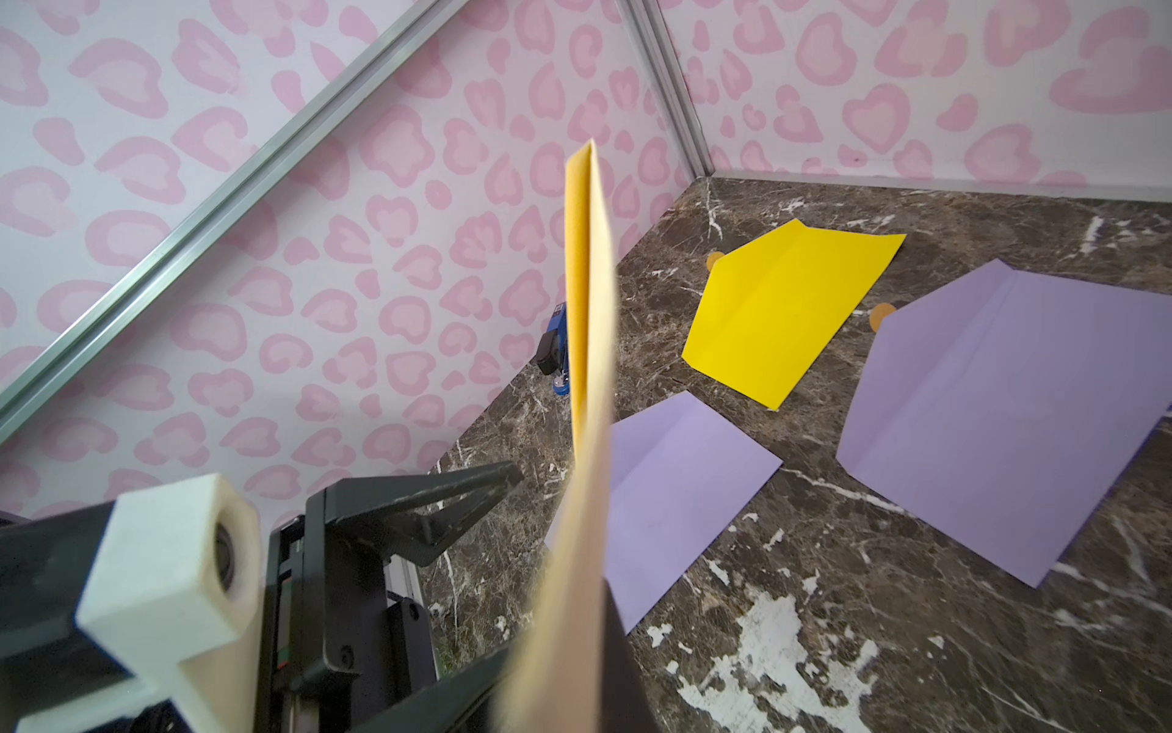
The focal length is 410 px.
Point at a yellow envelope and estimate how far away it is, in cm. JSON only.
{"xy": [787, 286], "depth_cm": 46.1}
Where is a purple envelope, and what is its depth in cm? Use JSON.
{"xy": [1015, 390], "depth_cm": 29.8}
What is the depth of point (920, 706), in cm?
24.1
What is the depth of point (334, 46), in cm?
45.6
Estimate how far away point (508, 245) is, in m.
0.635
